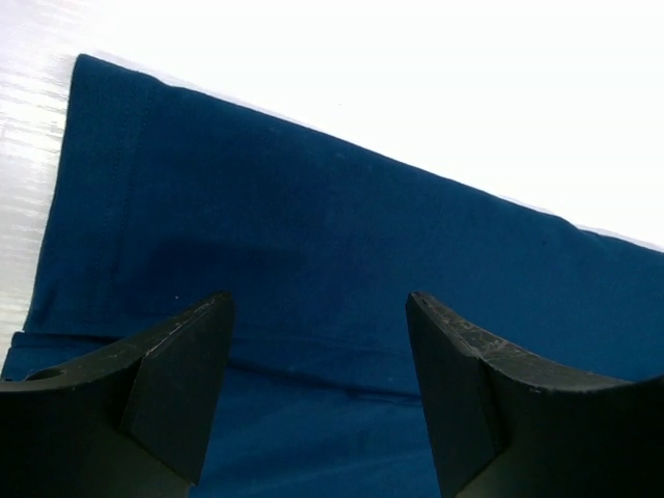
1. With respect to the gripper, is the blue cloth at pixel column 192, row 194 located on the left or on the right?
Relative to the gripper, the blue cloth at pixel column 192, row 194 is on the left.
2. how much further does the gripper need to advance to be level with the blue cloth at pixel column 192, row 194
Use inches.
For the fingertips to be even with the blue cloth at pixel column 192, row 194, the arm must advance 1.7 in.
